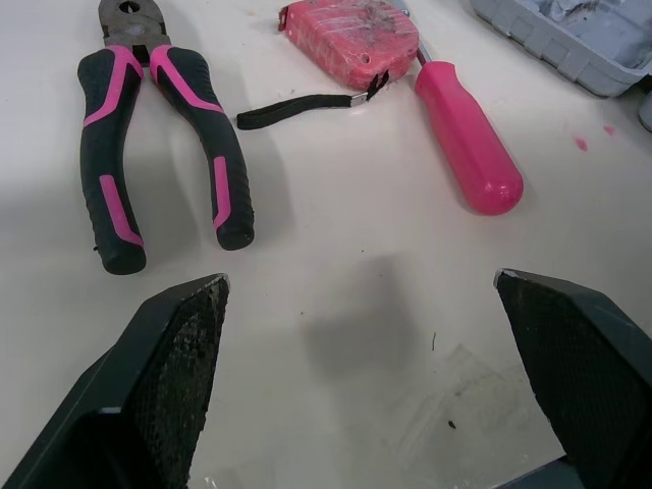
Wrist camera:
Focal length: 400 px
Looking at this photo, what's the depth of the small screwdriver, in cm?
16 cm
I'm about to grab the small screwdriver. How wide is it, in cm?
2 cm
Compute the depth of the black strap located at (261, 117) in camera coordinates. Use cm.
17 cm
